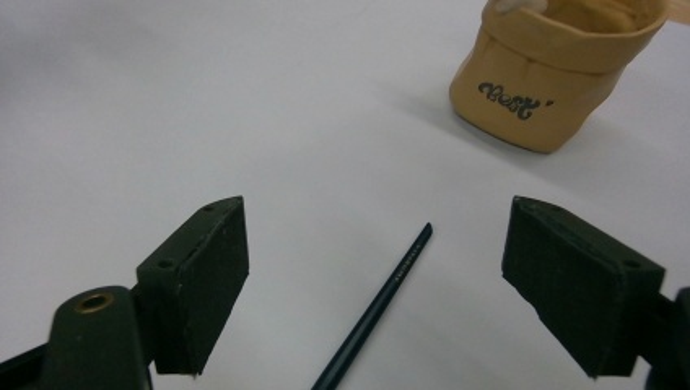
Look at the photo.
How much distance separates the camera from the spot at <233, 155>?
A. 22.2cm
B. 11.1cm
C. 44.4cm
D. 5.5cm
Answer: A
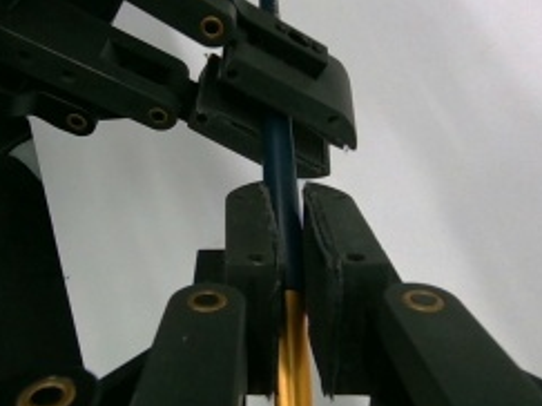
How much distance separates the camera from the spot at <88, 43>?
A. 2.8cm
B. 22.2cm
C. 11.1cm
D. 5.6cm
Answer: C
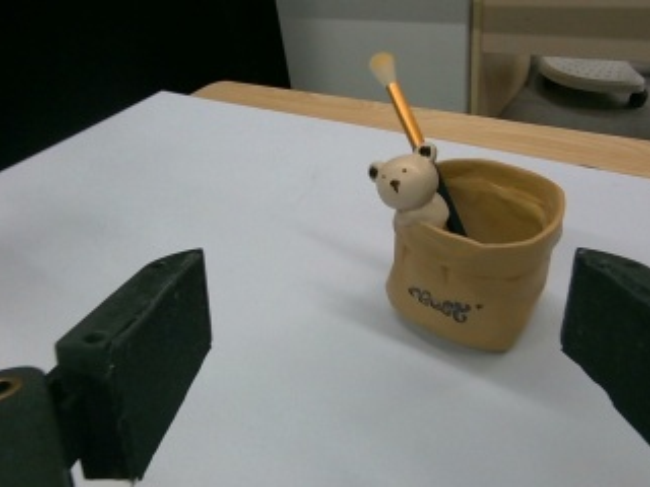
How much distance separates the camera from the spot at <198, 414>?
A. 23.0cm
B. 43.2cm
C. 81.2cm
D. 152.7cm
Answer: A
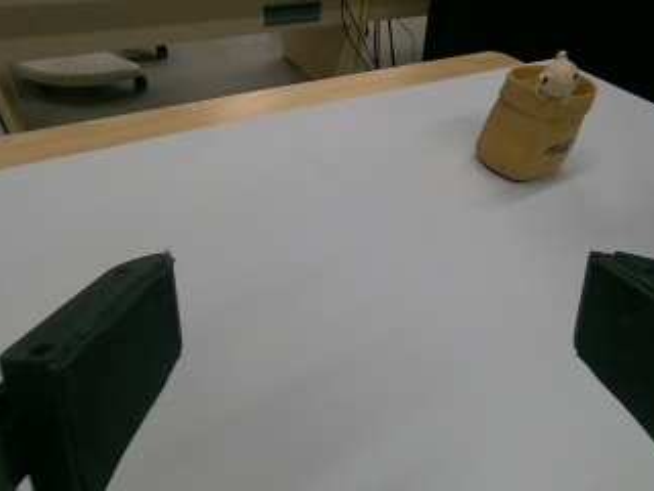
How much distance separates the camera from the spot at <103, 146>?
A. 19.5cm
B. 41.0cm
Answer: B
